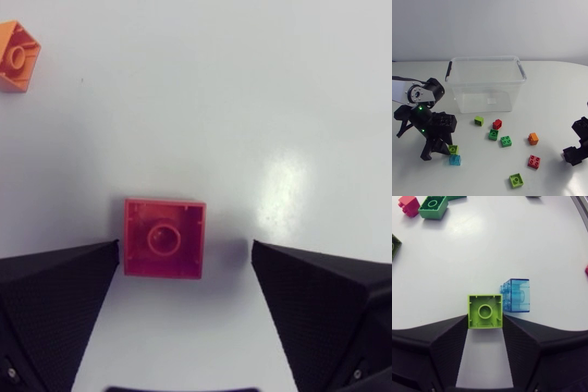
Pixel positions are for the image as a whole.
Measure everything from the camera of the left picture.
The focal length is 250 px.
Q1. what is distance of pixel (302, 30) to the camera
A1. ~120 mm

Q2. At what distance from the camera does pixel (158, 242) appear?
A2. ~109 mm

Q3. Say the depth of the red brick at (163, 239).
A3. ~110 mm

Q4. Give the 3D distance separating the red brick at (163, 239) and pixel (158, 242).
A4. ~3 mm

Q5. Is pixel (137, 278) less than 90 mm from the camera? Write 1 for yes and 0 for no.
A5. 0

Q6. How far away does pixel (310, 173) sit from the point where this was shot?
A6. ~125 mm

Q7. Report the depth value at pixel (278, 128).
A7. ~122 mm

